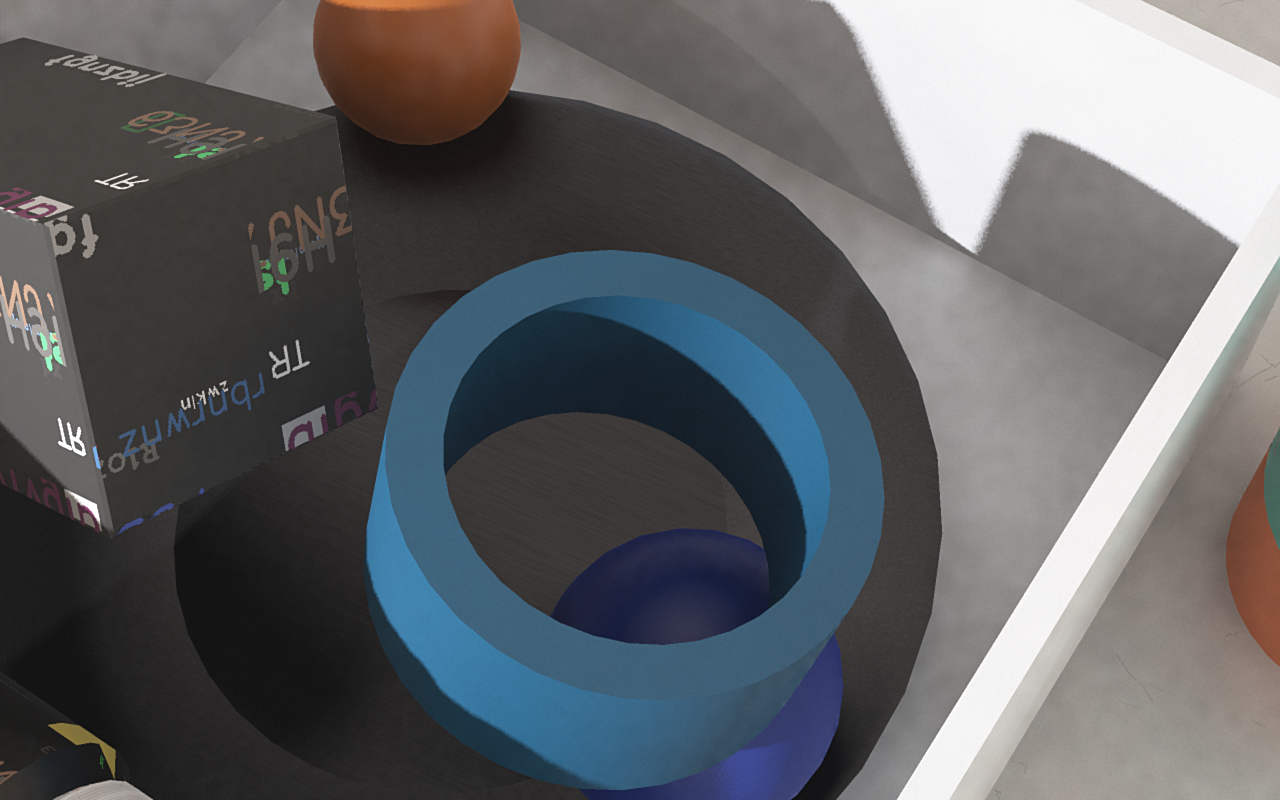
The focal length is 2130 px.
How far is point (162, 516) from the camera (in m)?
0.54
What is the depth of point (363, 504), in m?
0.55
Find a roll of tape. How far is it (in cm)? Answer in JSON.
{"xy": [672, 380], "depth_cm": 45.3}
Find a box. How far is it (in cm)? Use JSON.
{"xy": [165, 285], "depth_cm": 41.2}
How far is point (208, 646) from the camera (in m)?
0.53
